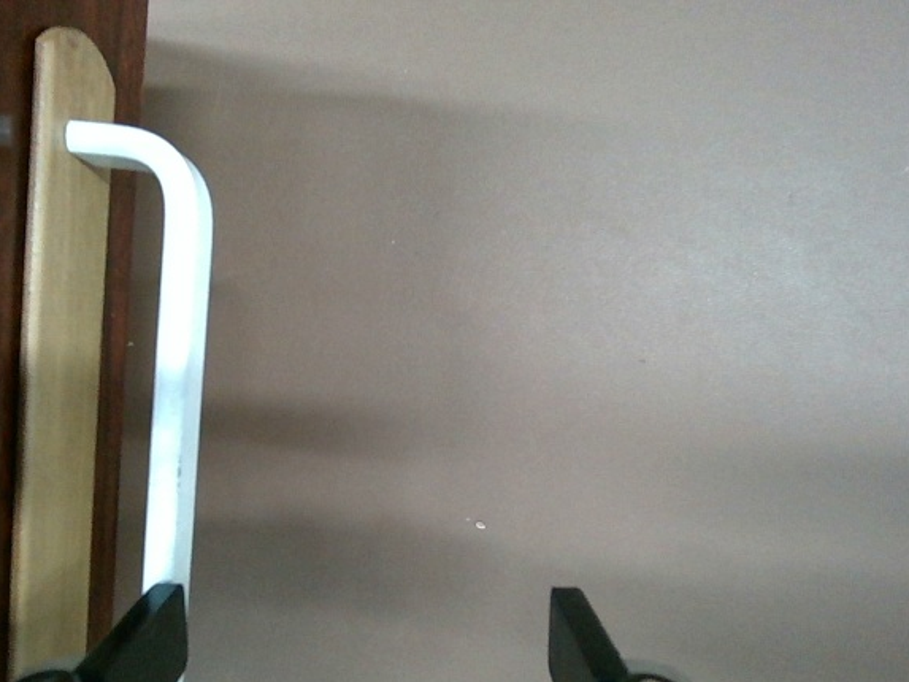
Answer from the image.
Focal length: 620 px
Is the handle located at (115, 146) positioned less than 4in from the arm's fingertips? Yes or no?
No
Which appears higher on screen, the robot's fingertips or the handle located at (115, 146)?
The handle located at (115, 146)
